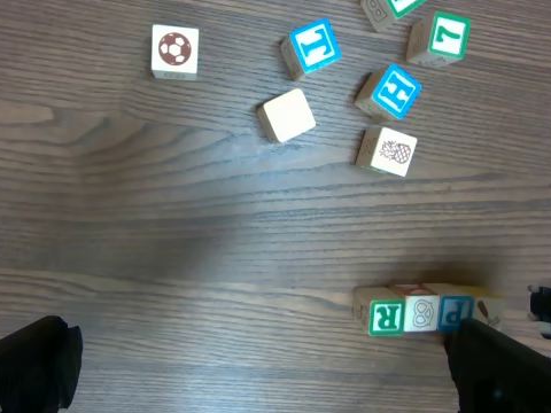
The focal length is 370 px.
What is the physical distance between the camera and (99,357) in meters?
0.290

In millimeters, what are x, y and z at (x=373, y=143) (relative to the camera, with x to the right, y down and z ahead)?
(74, -48, 289)

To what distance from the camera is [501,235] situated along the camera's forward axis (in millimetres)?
351

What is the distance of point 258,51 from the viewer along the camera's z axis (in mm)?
286

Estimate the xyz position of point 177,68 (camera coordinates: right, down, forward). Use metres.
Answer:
(-0.066, -0.093, 0.246)

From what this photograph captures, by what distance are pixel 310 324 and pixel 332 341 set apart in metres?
0.027

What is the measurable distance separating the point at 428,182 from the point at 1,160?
1.112 feet

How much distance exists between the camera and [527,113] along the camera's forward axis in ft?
1.116

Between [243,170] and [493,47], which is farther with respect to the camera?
[493,47]

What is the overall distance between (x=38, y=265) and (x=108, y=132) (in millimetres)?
115

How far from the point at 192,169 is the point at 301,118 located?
9.1 centimetres

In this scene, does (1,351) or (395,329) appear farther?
(395,329)

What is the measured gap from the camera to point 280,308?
12.46 inches

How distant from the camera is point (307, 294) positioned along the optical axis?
32.0 centimetres

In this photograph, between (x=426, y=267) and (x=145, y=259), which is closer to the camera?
(x=145, y=259)

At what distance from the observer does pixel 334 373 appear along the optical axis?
1.100 feet

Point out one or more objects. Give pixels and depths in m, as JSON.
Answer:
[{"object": "pineapple cube", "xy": [387, 149], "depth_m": 0.285}, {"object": "soccer-ball cube", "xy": [175, 51], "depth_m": 0.245}, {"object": "plain pale cube", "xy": [286, 115], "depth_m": 0.265}]

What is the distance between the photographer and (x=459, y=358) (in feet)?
0.293
